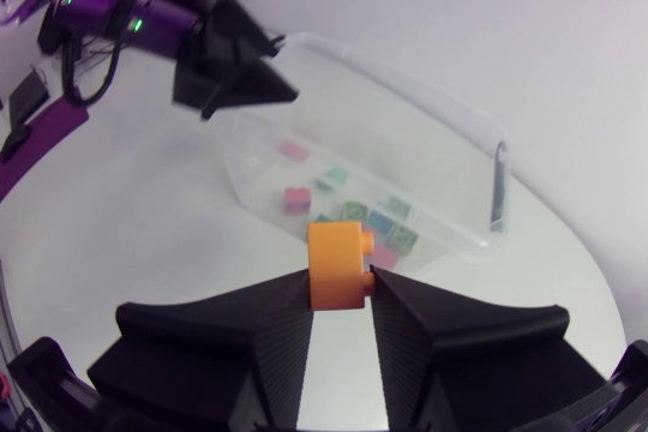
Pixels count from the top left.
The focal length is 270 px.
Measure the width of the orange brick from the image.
Approximately 19 millimeters

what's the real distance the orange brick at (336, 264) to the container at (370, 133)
Approximately 284 millimeters

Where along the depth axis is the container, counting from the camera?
Approximately 351 millimeters

